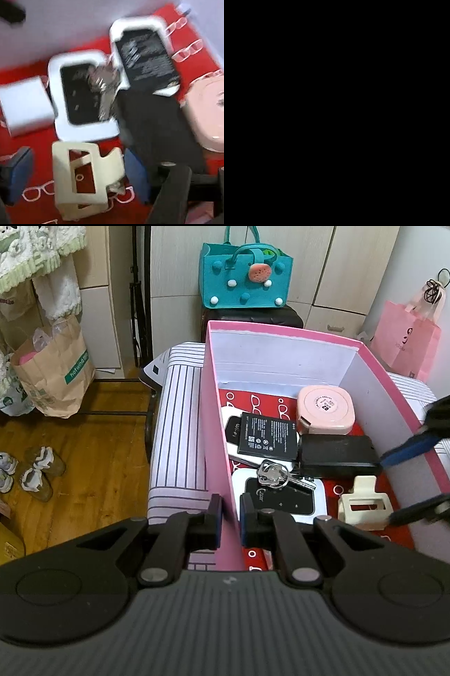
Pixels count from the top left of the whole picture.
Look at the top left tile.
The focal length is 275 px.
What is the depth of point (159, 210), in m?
0.066
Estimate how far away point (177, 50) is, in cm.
28.3
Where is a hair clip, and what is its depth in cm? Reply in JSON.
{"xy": [82, 176], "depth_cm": 19.8}
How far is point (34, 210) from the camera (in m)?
0.196
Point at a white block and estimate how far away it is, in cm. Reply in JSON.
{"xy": [23, 108], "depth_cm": 23.8}
